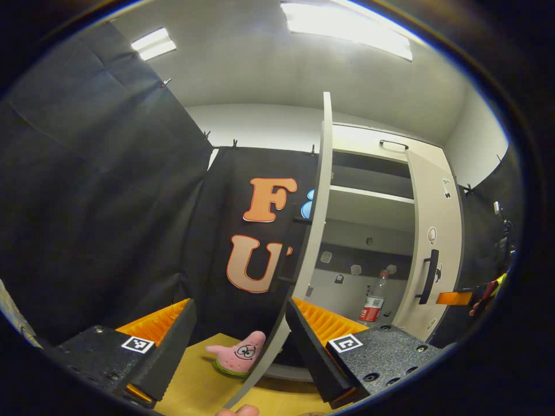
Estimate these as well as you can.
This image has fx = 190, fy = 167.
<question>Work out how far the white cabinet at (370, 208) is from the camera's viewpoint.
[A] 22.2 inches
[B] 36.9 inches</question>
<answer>[A] 22.2 inches</answer>
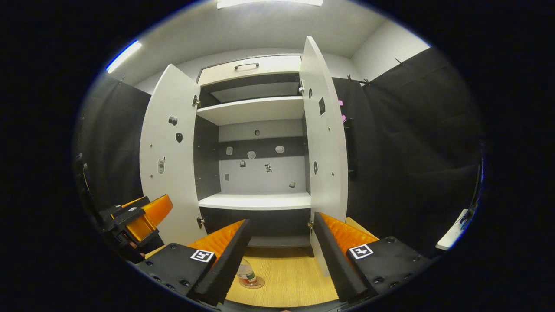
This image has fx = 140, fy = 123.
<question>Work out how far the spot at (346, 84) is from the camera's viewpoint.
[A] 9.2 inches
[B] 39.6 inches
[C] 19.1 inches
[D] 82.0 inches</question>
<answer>[B] 39.6 inches</answer>
